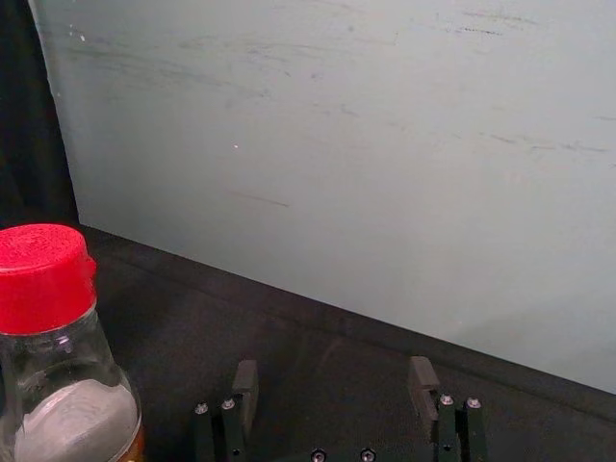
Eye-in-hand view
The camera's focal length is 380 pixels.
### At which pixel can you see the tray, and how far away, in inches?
not in view

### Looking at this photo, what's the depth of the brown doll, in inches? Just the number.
brown doll not visible

